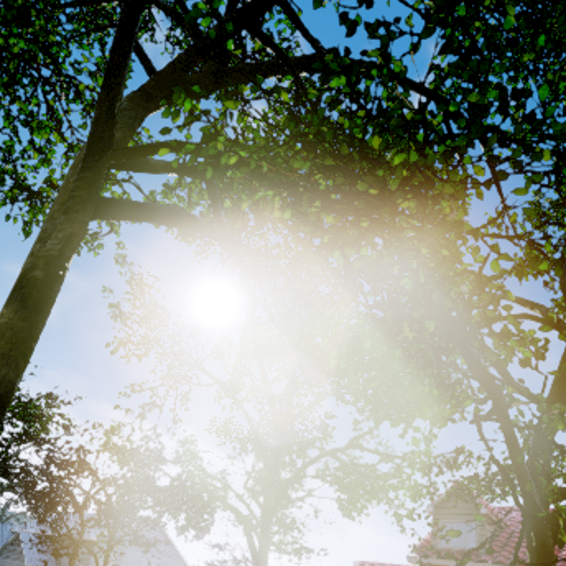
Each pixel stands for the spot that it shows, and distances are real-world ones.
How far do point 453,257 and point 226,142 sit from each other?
9.88 feet

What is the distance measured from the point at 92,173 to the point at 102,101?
95 centimetres

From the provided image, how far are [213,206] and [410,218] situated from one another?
12.8ft

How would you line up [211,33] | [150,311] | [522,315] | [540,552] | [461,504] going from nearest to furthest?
[211,33]
[540,552]
[522,315]
[461,504]
[150,311]

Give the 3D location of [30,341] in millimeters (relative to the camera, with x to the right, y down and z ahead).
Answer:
(-3601, 862, 7375)

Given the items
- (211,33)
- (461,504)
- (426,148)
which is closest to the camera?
(211,33)

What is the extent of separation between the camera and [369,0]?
670 cm

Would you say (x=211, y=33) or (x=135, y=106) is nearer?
(x=211, y=33)

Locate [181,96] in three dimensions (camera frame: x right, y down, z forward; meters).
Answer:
(-1.28, -2.25, 7.10)

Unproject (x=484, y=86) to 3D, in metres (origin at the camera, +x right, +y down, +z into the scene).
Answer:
(1.91, -1.80, 5.50)

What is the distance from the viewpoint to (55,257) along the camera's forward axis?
7605 mm

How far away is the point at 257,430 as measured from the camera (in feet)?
81.3

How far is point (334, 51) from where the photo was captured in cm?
648

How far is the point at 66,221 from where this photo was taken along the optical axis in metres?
7.74

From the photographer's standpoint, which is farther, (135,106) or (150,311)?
(150,311)

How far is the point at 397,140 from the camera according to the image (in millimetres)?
6923

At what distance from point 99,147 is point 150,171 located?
4.80 feet

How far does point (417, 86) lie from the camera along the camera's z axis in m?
14.5

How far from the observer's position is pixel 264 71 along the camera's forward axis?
1242cm

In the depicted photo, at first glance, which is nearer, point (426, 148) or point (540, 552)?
point (426, 148)

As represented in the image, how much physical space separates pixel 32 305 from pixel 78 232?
1231 millimetres

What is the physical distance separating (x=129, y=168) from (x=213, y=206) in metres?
1.57

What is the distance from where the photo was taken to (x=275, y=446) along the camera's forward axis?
26.6 meters
